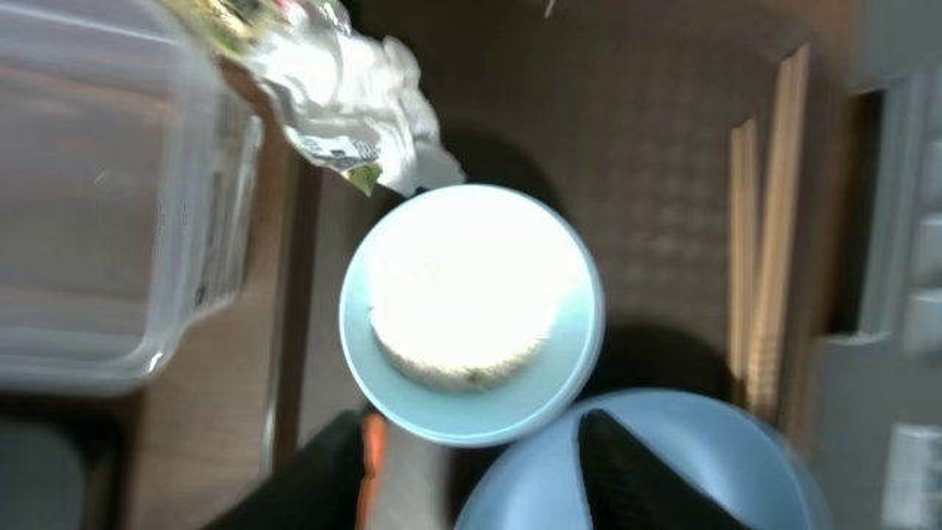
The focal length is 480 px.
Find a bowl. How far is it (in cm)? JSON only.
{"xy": [462, 420], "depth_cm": 23.3}
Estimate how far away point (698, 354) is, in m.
0.28
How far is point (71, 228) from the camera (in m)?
0.24
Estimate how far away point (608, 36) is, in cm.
26.5
